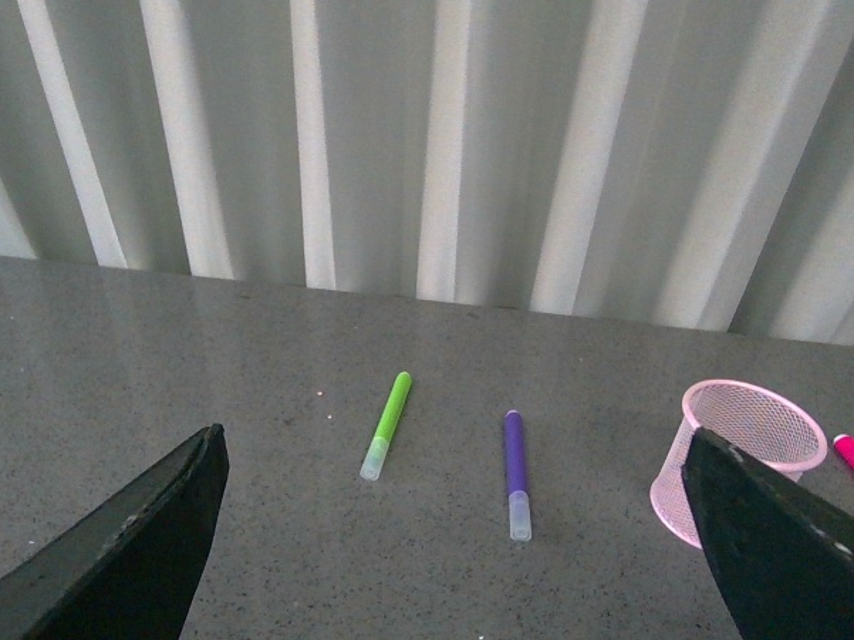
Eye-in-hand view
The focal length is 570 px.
end effector advance needed to reach the green marker = 0.305 meters
TCP lateral offset to the green marker = left: 0.020 meters
